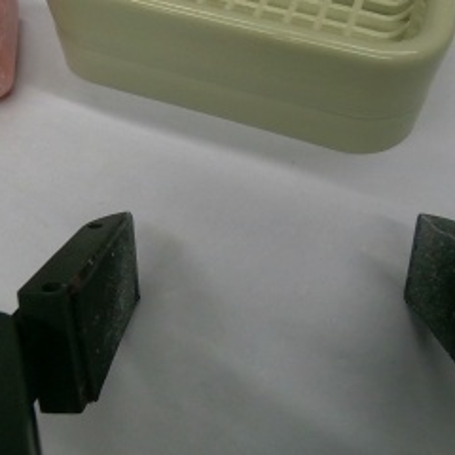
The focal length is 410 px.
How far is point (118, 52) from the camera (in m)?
0.12
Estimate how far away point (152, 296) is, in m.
0.10
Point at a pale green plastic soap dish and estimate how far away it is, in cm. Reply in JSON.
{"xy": [313, 71], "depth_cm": 10.7}
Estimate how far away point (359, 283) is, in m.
0.11
